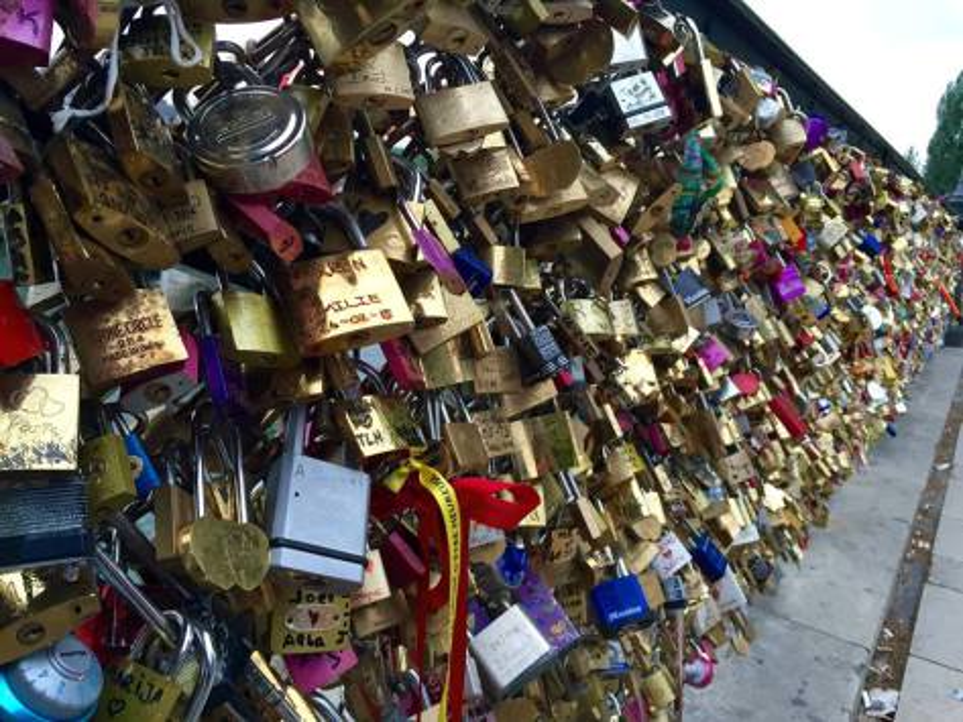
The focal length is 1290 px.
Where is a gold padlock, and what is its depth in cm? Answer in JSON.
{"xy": [347, 297], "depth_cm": 72.1}
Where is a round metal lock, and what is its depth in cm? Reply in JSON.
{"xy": [249, 139], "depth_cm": 70.0}
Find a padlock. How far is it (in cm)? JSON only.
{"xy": [304, 521], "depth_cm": 72.1}
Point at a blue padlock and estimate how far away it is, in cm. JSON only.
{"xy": [141, 456], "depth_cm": 68.5}
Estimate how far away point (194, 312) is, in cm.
72.8
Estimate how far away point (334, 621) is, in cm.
76.1
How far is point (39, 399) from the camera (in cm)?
60.8
